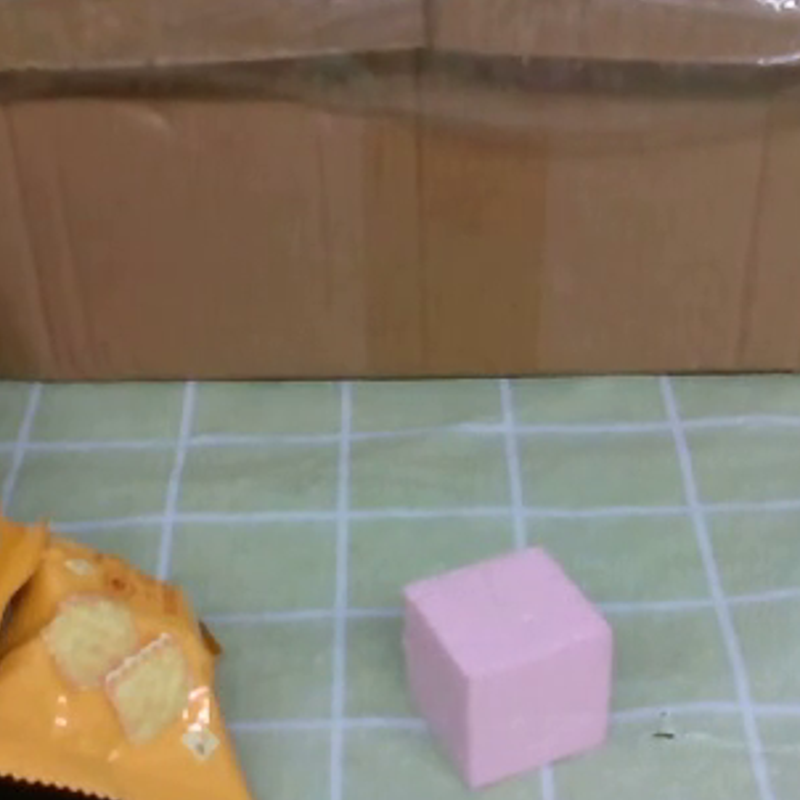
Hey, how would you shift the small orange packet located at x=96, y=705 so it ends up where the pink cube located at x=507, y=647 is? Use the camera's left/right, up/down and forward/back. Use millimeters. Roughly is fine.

right by 87, up by 12, forward by 9

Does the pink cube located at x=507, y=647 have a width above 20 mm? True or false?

True.

